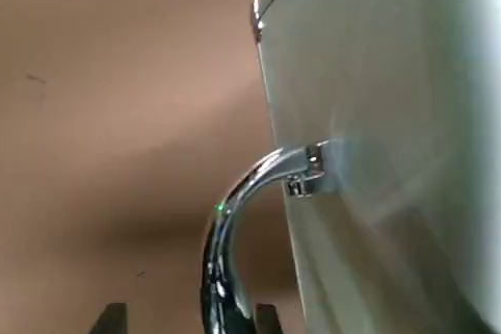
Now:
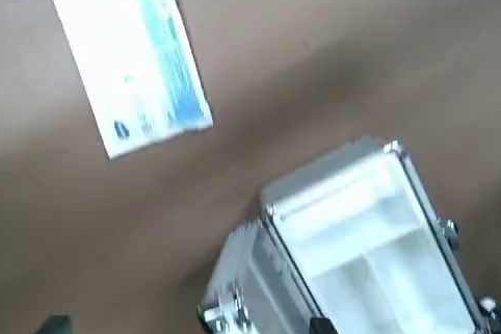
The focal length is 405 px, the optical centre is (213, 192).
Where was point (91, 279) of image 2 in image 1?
[8, 108]
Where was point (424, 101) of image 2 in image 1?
out of view
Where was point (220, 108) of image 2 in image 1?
out of view
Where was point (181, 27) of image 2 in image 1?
out of view
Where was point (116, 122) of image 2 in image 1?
out of view
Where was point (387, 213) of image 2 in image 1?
out of view
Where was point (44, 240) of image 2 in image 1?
out of view
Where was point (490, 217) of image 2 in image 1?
out of view
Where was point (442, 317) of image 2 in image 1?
out of view
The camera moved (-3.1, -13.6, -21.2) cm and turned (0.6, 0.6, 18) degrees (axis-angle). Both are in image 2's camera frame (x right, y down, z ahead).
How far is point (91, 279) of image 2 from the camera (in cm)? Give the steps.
Same point in image 1: (8, 108)
Lens distortion: small
With the camera's turn undone = (8, 108) rotated by (-0.6, -0.6, -18) degrees = (-12, 180)
Disparity in x = -12 - 91 = -103 px
Pixels from centre = -12 - 213 = -225 px
Depth = (focal length × move right - pixels from centre × move ahead) / disparity = (405 × (-3.1) - (-225) × (-21.2)) / (-103) = (-1255.5 - 4770) / (-103) = -6025.5 / (-103) = 58.5 cm
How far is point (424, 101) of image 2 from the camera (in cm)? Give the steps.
Same point in image 1: out of view, so can't triangulate
Depth ≈ 50.4 cm
